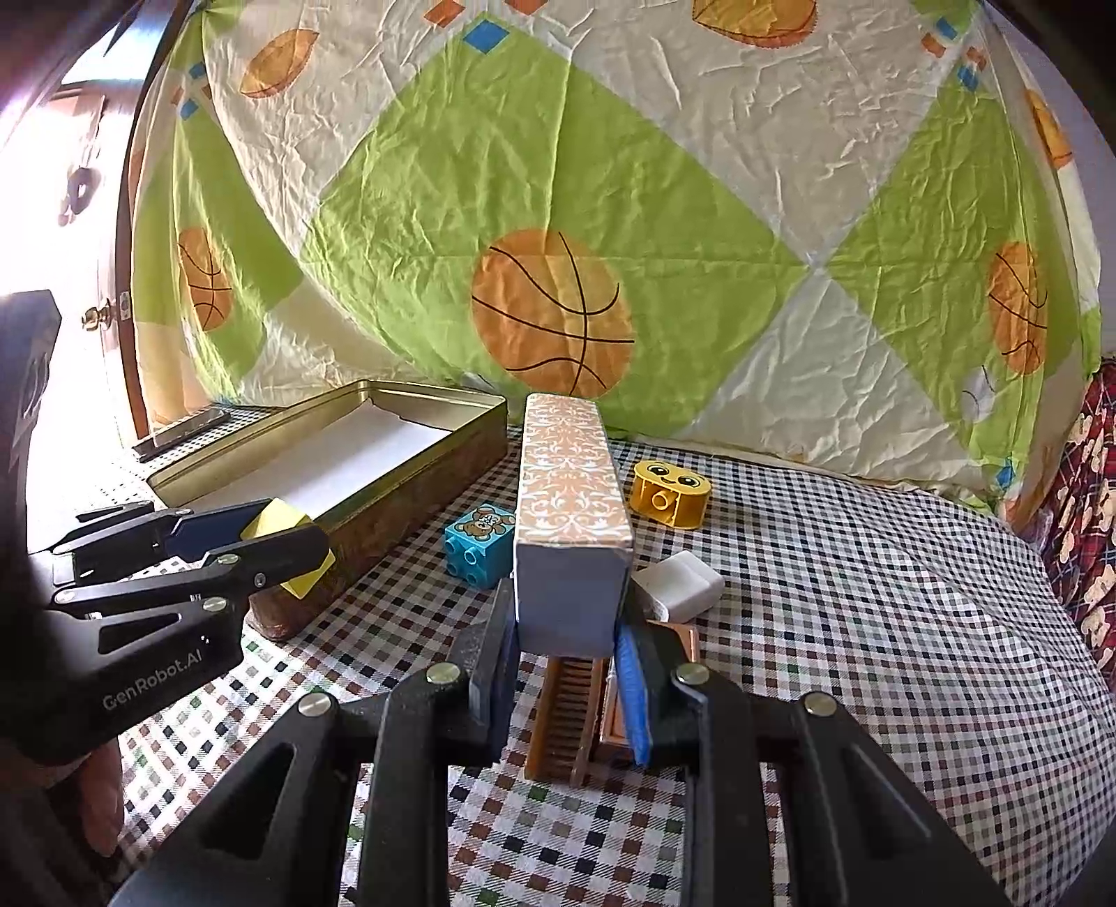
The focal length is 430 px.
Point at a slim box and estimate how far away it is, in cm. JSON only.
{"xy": [571, 515], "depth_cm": 9.1}
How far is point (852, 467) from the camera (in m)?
0.374
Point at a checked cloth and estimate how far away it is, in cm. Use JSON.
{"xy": [900, 603], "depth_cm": 22.8}
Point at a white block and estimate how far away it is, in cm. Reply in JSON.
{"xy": [676, 587], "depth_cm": 22.0}
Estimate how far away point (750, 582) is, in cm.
25.1
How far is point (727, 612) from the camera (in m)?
0.229
